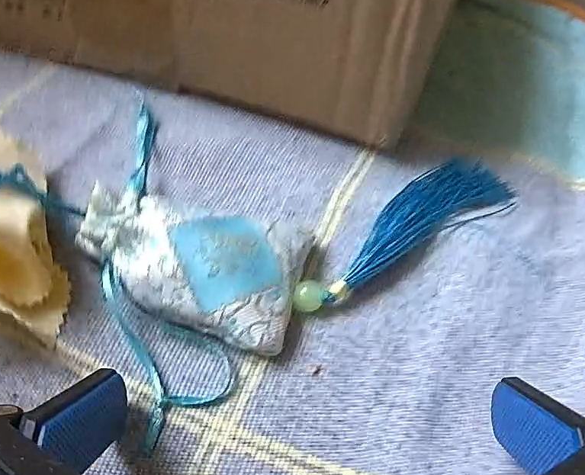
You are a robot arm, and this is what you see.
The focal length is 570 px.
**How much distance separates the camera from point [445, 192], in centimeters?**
21.2 cm or so.

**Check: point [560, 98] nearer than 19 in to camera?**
Yes

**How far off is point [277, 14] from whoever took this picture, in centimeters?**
19.4 cm.

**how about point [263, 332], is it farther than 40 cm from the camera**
No

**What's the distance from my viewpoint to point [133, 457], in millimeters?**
About 144 mm.

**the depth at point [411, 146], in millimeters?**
Somewhere near 234 mm.

